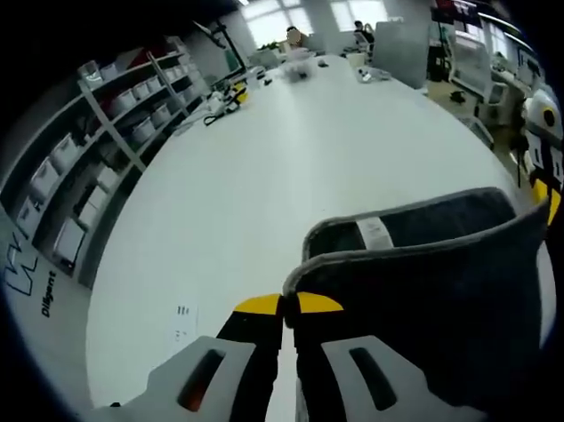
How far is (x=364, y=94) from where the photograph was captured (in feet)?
1.412

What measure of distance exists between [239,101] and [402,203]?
2.324 feet

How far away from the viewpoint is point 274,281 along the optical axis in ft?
0.700

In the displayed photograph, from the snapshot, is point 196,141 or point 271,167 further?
point 196,141

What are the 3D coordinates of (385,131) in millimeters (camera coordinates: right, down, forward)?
(201, -156, 305)

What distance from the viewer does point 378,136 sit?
30.3cm

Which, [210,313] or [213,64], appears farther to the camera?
[213,64]

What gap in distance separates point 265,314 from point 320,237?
0.137 m

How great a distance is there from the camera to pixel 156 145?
242.7 cm

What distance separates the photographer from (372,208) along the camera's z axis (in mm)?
224

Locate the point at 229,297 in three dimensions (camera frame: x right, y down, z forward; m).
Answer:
(-0.067, 0.111, 0.219)

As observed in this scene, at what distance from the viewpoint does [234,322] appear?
0.247ft

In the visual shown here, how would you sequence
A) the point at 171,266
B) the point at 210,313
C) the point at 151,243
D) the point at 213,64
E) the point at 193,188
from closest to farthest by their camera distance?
the point at 210,313, the point at 171,266, the point at 151,243, the point at 193,188, the point at 213,64

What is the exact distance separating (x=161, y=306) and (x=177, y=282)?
58 mm

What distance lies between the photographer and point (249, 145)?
1.448 feet

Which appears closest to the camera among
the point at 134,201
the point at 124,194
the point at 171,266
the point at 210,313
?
the point at 210,313

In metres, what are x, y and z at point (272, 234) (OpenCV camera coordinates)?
(-0.013, 0.033, 0.256)

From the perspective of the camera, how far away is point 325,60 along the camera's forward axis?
92.3 centimetres

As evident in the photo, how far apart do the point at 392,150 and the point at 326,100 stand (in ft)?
0.985

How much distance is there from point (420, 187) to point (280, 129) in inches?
13.51

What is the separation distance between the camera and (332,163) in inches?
11.79

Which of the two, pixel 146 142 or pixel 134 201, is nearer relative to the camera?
pixel 134 201

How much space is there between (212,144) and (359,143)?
446mm
